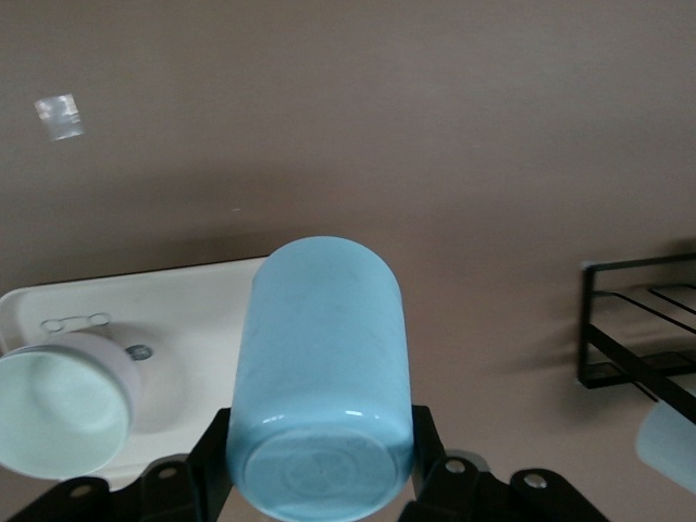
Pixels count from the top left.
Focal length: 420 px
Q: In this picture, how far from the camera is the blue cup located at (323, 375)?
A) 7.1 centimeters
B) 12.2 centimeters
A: B
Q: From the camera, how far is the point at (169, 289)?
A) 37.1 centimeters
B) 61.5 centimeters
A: A
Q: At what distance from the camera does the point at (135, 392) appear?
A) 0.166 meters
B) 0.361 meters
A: B
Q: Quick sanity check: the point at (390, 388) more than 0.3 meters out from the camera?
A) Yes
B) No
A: B
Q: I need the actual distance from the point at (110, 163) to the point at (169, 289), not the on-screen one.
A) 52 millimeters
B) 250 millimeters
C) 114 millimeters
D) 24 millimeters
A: C
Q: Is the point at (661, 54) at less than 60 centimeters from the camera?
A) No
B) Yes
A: B
